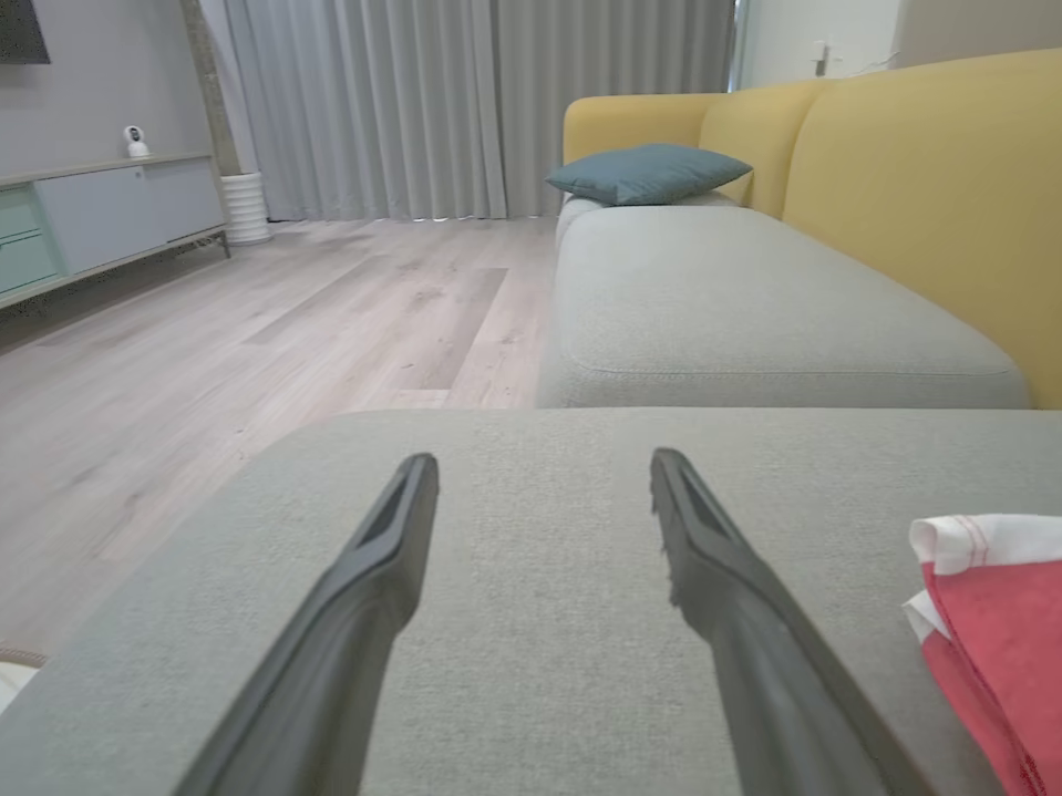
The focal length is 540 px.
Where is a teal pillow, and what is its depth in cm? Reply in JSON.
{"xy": [647, 174], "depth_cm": 157.2}
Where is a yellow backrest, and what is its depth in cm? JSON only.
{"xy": [1026, 177], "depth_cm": 64.9}
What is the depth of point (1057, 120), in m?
0.609
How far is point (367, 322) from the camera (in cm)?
180.4
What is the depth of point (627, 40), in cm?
313.3
